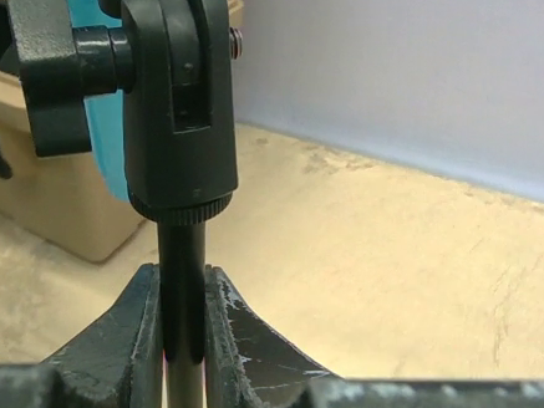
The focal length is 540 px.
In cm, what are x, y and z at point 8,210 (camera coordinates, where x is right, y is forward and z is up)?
(-24.4, 47.0, -0.6)

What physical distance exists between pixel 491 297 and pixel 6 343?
0.39m

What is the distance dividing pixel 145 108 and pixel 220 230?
422mm

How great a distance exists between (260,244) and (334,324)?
0.10 metres

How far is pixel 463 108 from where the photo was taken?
22.71 inches

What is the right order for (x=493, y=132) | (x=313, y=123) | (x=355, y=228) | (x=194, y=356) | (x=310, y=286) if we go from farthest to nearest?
(x=313, y=123) → (x=493, y=132) → (x=355, y=228) → (x=310, y=286) → (x=194, y=356)

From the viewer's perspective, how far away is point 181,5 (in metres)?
0.08

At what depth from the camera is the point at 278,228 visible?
51.5 centimetres

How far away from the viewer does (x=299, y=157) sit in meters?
0.61

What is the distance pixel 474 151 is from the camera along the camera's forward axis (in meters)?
0.60

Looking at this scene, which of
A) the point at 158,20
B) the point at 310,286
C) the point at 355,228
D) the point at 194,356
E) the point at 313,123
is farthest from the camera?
the point at 313,123

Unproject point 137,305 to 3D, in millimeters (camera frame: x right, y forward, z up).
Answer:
(-26, 102, -20)

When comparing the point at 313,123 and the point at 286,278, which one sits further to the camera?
the point at 313,123

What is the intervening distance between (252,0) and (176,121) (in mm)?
539

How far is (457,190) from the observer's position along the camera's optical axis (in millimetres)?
577

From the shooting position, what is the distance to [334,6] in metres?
0.56

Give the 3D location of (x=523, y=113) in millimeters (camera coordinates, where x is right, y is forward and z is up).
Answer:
(236, 558, 86)

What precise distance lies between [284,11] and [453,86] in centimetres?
18.7

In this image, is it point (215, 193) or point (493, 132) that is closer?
point (215, 193)

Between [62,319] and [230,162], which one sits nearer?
[230,162]

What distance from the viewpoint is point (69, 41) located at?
0.08 metres

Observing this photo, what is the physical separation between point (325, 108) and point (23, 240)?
0.36 m

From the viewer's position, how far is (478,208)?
55.8cm
